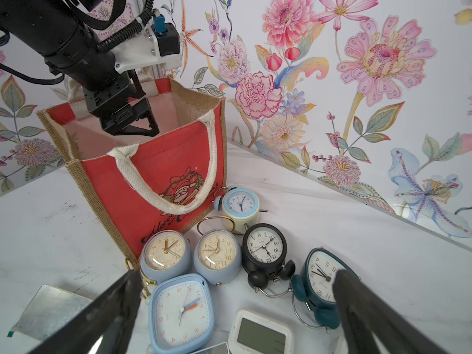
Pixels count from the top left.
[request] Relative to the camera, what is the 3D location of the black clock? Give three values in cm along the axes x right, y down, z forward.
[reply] (4.9, 14.3, 35.7)
